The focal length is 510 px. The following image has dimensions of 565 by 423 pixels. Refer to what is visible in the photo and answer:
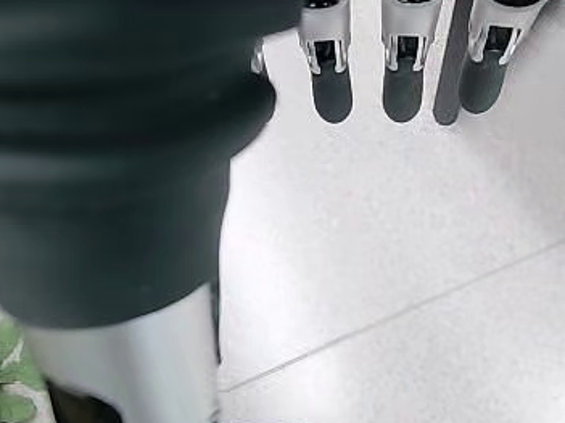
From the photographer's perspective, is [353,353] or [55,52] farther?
[353,353]

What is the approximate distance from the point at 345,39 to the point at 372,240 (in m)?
0.550

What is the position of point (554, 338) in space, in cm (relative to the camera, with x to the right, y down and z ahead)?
(34.6, 16.2, 60.9)

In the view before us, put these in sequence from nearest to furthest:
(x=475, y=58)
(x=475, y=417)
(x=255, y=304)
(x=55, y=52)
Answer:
(x=55, y=52) < (x=475, y=58) < (x=475, y=417) < (x=255, y=304)

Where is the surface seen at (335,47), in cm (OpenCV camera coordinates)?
(1.7, -5.2, 16.3)

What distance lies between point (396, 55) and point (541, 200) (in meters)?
0.613

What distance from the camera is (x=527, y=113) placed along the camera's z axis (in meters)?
0.748

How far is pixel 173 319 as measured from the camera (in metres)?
0.074

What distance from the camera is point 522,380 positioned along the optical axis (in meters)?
0.594

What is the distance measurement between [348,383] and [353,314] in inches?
3.45

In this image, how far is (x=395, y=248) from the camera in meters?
0.683

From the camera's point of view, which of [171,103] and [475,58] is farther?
[475,58]

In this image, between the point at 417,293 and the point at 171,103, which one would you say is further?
the point at 417,293

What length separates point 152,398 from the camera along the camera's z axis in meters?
0.080

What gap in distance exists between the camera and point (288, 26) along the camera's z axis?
0.207 feet

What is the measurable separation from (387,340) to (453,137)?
32.3 centimetres

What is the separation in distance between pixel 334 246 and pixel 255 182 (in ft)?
0.500

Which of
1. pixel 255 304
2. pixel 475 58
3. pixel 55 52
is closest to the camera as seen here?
pixel 55 52

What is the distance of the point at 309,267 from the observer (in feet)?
2.248

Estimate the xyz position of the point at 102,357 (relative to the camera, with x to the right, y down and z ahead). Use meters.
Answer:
(-0.025, 0.021, 0.074)

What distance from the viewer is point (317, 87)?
0.180m

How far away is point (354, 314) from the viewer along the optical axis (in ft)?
2.139

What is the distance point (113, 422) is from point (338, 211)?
2.114 feet
